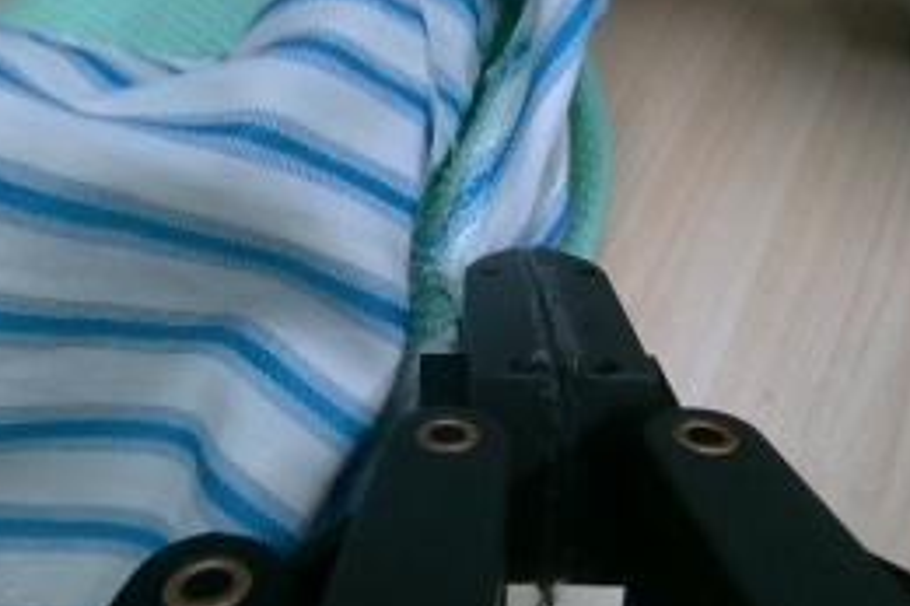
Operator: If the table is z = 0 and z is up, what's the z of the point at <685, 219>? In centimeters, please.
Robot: Relative to the table, the height of the point at <685, 219> is 0.0 cm.
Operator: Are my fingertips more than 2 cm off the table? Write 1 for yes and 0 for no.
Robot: 1
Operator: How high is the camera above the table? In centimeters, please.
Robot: The camera is 12.9 cm above the table.
